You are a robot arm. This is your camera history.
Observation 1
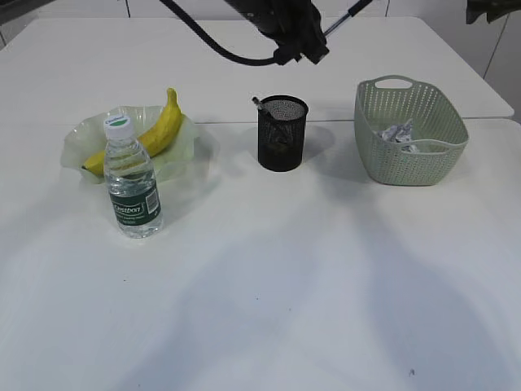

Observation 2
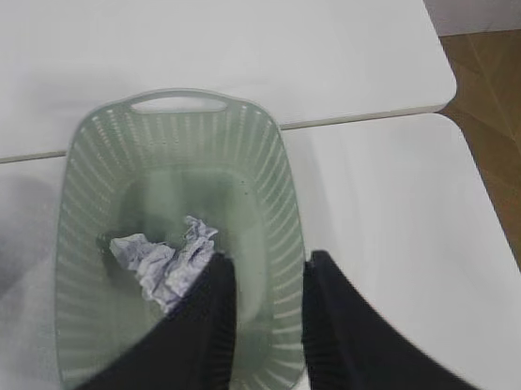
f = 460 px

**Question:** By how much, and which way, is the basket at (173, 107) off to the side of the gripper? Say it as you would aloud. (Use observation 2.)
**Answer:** Seven centimetres to the left.

